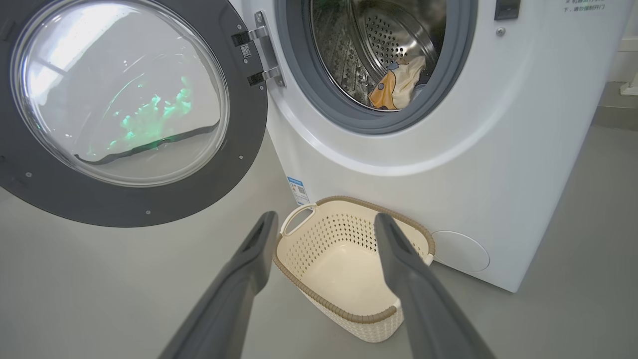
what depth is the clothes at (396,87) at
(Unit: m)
Around 0.461 meters.
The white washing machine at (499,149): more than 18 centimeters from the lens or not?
Yes.
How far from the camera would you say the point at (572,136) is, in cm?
Around 23.5 centimeters.
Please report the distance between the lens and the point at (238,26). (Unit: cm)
Around 41.3 centimeters.
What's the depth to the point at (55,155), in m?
Around 0.323 meters.
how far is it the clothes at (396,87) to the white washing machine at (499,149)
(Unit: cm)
Around 23.2 centimeters.
